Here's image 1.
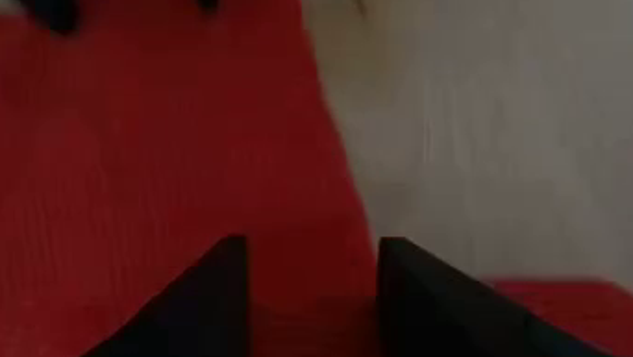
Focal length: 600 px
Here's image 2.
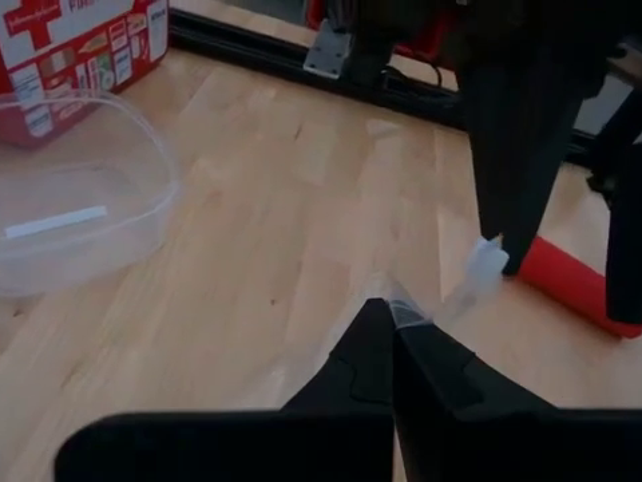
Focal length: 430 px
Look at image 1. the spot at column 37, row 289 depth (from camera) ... 5.1 inches
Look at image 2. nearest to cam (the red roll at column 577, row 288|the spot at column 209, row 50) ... the red roll at column 577, row 288
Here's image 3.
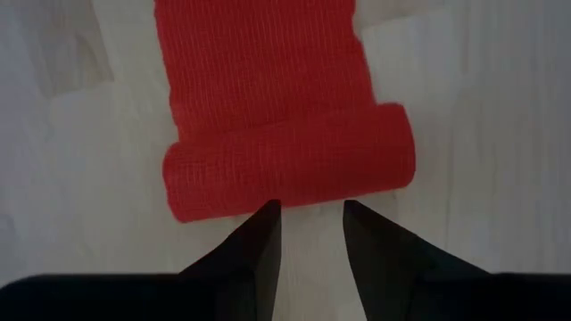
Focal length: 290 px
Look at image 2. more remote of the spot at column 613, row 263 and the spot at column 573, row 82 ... the spot at column 613, row 263
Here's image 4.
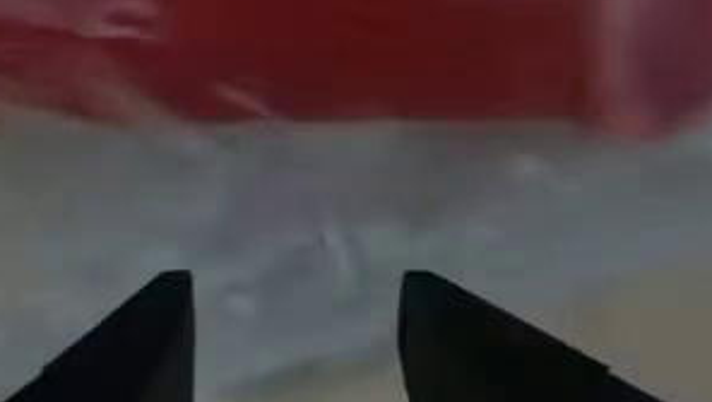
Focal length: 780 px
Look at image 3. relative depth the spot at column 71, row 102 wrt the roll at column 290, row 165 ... 1.2 inches
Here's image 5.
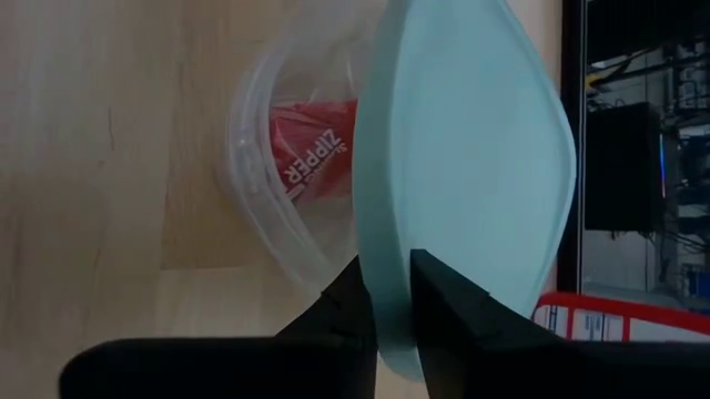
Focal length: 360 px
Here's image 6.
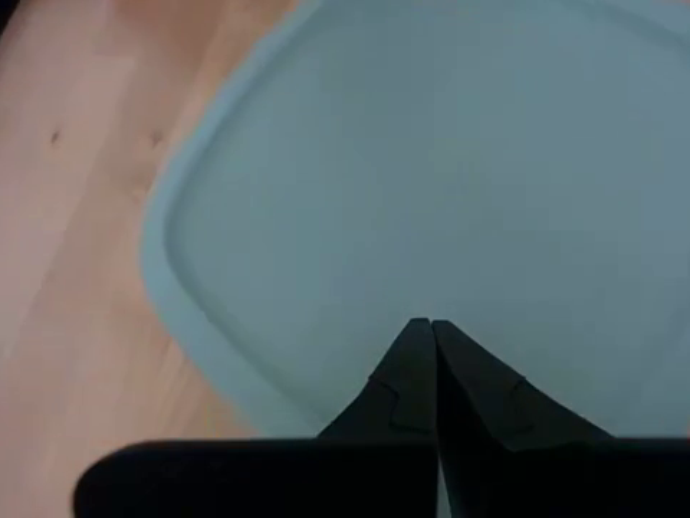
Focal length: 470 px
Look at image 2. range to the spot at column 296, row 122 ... 20.7 inches
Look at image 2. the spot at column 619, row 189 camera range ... 6.2 inches
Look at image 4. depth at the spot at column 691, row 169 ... 5.9 inches
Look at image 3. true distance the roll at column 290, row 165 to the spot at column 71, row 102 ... 4.8 inches
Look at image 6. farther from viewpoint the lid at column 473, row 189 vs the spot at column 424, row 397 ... the lid at column 473, row 189
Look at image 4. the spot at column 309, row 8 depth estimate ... 3.8 inches
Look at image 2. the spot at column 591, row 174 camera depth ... 23.4 inches
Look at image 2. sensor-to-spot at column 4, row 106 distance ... 14.4 inches
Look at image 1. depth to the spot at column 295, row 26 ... 5.8 inches
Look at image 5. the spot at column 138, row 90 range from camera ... 5.2 inches
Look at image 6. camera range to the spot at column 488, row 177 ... 7.8 inches
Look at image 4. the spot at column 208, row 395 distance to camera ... 6.0 inches
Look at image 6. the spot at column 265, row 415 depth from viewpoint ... 7.5 inches
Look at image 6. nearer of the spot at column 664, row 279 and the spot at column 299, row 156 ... the spot at column 664, row 279
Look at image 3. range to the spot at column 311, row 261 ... 5.8 inches
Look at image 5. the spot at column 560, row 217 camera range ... 7.4 inches
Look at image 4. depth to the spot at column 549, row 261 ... 6.0 inches
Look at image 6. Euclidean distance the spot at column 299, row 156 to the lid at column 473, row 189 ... 3.4 inches
